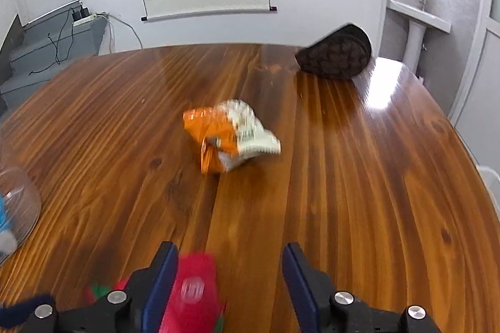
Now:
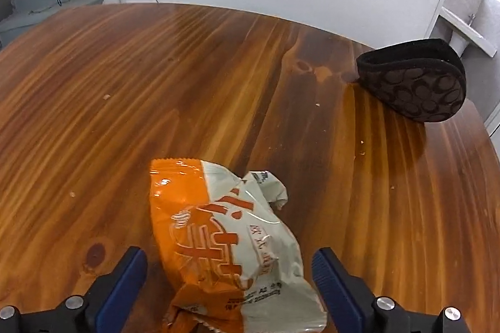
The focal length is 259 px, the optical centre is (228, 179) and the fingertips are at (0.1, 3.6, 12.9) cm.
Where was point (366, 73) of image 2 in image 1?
[300, 59]
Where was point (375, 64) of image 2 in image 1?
[303, 51]
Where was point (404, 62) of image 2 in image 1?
[319, 42]
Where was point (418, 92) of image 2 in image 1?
[331, 58]
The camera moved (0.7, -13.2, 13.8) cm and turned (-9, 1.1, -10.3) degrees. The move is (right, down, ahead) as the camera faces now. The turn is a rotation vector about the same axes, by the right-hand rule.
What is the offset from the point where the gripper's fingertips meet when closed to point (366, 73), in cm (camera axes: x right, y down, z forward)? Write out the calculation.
Match in image 1: (300, 59)
Lens distortion: noticeable, but triangulation still works here
Without the rotation = (300, 59) rotated by (9, -1.1, 10.3) degrees = (326, 23)
Parallax in y = 23 - 73 = -50 px
Pixels from centre = 23 - 179 = -156 px
Depth = (focal length · move down - pixels from centre · move ahead) / parallax = (259 · (-13.2) - (-156) · 13.8) / (-50) = (-3418.8 - (-2152.8)) / (-50) = -1266 / (-50) = 25.3 cm
Right of the camera ≈ 16.1 cm
Down from the camera ≈ -12.6 cm
From the fingertips = (right, down, depth) - fingertips = (16.1, -12.6, 25.3) - (0.1, 3.6, 12.9) = (16.0, -16.2, 12.4) cm
Between the fingers? no
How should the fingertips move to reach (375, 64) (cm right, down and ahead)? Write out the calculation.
Match in image 1: (303, 51)
Lens distortion: noticeable, but triangulation still works here
Without the rotation = (303, 51) rotated by (9, -1.1, 10.3) degrees = (332, 14)
Parallax in y = 14 - 64 = -50 px
Pixels from centre = 14 - 179 = -165 px
Depth = (focal length · move down - pixels from centre · move ahead) / parallax = (259 · (-13.2) - (-165) · 13.8) / (-50) = (-3418.8 - (-2277)) / (-50) = -1141.8 / (-50) = 22.8 cm
Right of the camera ≈ 16.0 cm
Down from the camera ≈ -12.7 cm
From the fingertips = (right, down, depth) - fingertips = (16.0, -12.7, 22.8) - (0.1, 3.6, 12.9) = (15.9, -16.3, 9.9) cm
Between the fingers? no
